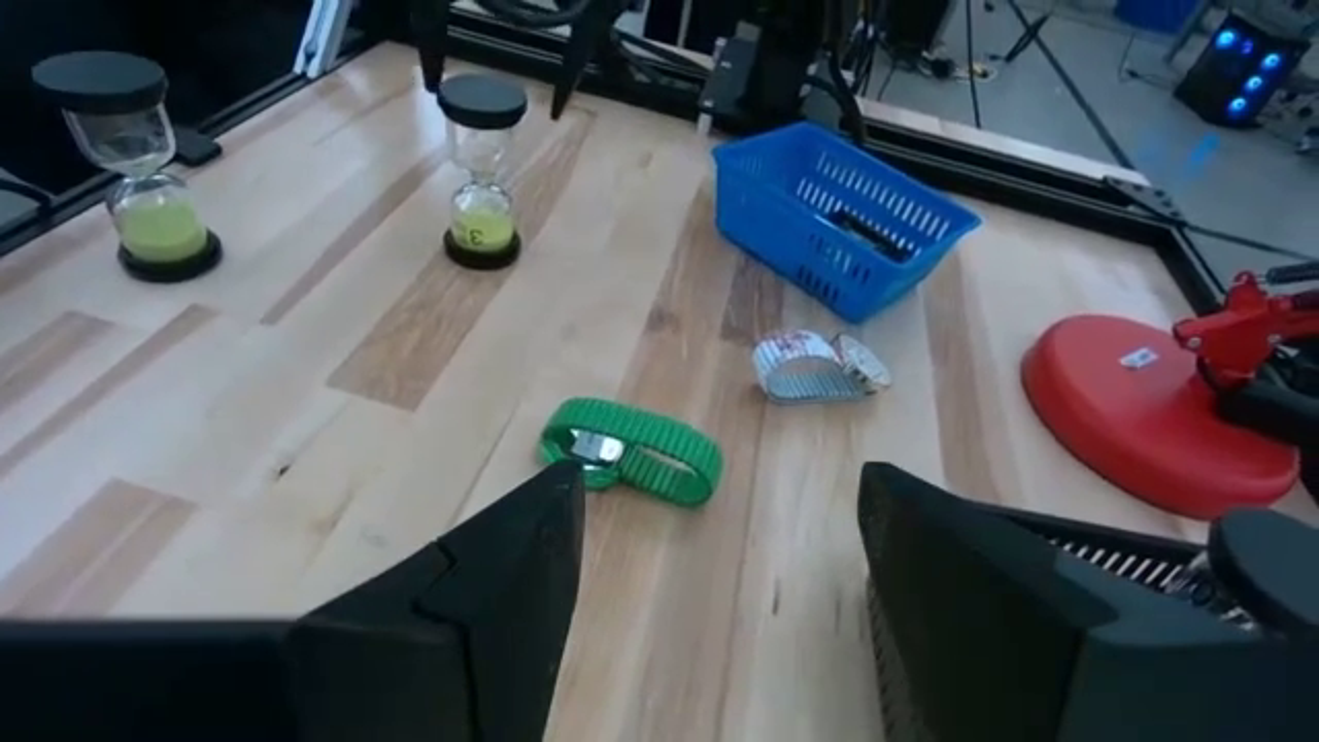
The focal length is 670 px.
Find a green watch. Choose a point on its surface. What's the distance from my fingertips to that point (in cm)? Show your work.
Where the fingertips would meet: pixel (725, 489), depth ~ 10.9 cm
Green watch: pixel (639, 450), depth ~ 31.0 cm
Forward = object depth - fingertip depth = 31.0 - 10.9 = 20.1 cm
Right of the fingertips ~ -2.0 cm
Down from the fingertips ~ 1.6 cm
Total distance = sqrt(forward**2 + right**2 + down**2) = sqrt(20.1**2 + (-2.0)**2 + 1.6**2) = 20.3 cm
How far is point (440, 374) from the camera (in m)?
0.337
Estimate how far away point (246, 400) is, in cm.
30.3
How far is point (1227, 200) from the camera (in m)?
3.019
